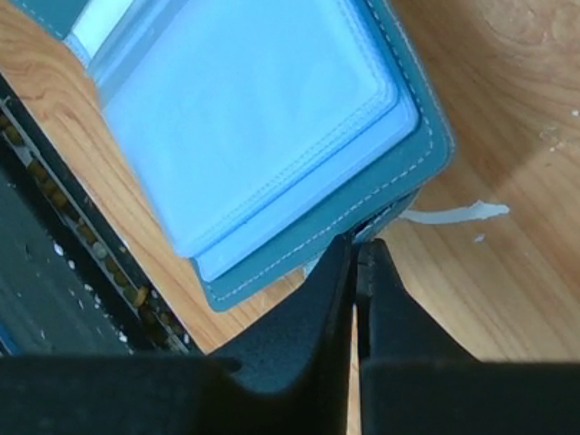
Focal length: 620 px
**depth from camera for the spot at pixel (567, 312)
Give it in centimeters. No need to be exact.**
Somewhere near 15 centimeters.

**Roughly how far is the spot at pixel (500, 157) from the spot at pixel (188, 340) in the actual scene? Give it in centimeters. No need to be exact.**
~14 centimeters

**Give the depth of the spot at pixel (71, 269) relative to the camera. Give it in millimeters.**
About 265 millimeters.

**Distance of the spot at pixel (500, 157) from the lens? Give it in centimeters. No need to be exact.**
15 centimeters or so.

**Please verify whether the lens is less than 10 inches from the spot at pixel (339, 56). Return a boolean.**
True

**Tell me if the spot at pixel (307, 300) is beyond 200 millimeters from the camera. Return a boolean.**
False

